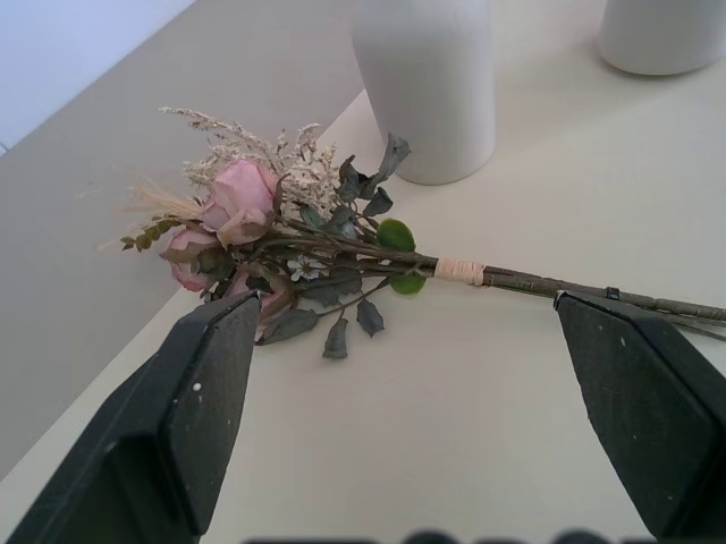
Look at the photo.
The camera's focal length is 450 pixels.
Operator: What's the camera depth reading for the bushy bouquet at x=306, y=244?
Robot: I'd say 242 millimeters.
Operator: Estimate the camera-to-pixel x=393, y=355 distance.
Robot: I'd say 247 millimeters.
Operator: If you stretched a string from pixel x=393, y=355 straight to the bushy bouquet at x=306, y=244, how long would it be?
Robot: That's roughly 77 millimeters.
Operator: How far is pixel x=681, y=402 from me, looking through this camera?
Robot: Around 63 millimeters.
